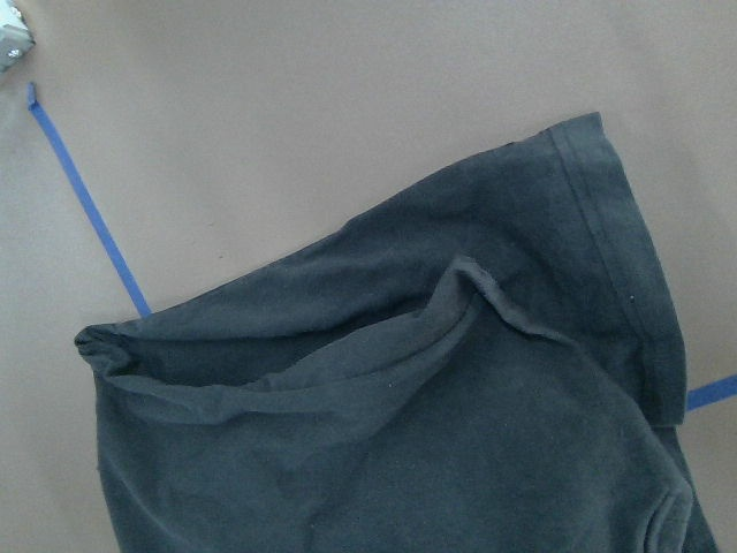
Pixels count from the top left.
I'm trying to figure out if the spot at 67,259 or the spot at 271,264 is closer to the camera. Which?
spot at 271,264
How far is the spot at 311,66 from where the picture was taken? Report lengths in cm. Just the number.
30.3
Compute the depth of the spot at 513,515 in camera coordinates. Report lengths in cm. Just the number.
29.0
